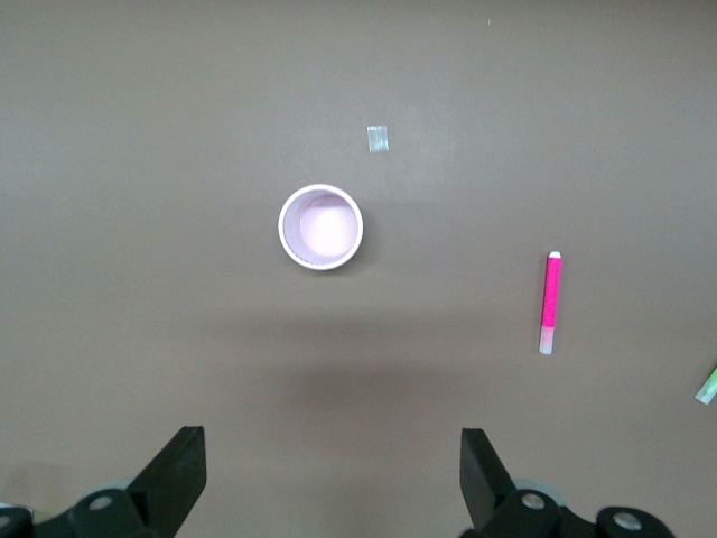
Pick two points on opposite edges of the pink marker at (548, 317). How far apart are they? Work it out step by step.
Actual size ~ 13.3 cm
Opposite edges: (545, 354), (555, 252)
Size in the image = sqrt((555 - 545)**2 + (354 - 252)**2) = 102 px
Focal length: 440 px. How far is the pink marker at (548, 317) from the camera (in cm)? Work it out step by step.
Depth = focal length * actual size / size in the image = 440 * 13.3 / 102 = 57.4 cm
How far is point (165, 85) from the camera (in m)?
0.526
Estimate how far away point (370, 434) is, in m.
0.583
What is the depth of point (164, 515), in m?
0.120
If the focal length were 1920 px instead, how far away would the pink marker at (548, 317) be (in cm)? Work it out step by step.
Depth = focal length * actual size / size in the image = 1920 * 13.3 / 102 = 250.4 cm
